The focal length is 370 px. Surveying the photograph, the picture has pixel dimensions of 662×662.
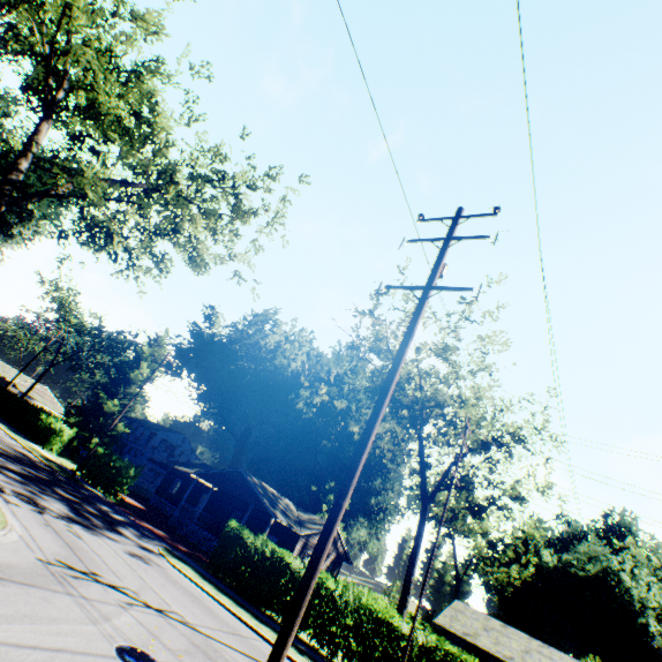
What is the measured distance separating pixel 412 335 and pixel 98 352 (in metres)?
64.7

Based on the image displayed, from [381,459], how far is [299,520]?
29834 mm

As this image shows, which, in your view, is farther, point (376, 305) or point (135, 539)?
point (376, 305)

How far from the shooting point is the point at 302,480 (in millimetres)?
59849

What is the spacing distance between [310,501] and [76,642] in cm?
5167

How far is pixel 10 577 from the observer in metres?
8.48

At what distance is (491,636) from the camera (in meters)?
26.9

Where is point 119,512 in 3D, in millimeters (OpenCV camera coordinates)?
(-14157, 12165, 24437)

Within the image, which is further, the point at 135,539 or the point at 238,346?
the point at 238,346

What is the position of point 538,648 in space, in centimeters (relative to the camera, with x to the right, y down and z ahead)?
(1503, 2311, 2704)

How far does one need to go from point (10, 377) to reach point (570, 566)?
325ft

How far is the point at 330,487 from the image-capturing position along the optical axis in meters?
55.2

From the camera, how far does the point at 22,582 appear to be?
27.9ft

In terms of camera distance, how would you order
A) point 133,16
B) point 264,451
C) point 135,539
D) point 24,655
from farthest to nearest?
point 264,451, point 135,539, point 133,16, point 24,655

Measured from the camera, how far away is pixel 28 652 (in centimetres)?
633

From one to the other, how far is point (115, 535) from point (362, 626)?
1250 cm

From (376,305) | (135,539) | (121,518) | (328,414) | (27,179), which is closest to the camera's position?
(135,539)

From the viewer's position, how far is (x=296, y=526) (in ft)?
106

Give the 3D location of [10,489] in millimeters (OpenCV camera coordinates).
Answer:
(-13962, 6930, 15865)

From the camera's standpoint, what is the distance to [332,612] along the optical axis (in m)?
17.6

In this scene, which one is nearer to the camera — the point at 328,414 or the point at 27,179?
the point at 27,179

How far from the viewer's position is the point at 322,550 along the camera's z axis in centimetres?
562

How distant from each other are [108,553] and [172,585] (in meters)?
2.87
